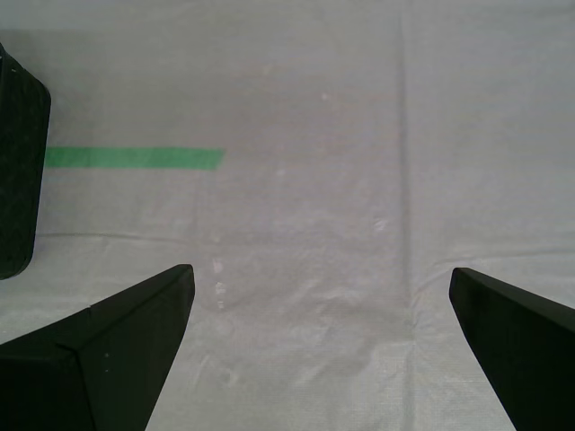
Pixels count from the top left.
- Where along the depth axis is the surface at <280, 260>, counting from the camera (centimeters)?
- Approximately 30 cm.
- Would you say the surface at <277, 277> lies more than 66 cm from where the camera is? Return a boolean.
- False
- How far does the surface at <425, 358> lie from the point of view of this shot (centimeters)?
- Approximately 29 cm.
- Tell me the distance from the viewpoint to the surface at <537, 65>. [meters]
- Approximately 0.33 m.
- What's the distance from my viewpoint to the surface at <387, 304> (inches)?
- Approximately 12 in.
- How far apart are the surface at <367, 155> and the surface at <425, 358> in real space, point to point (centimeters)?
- Approximately 18 cm.
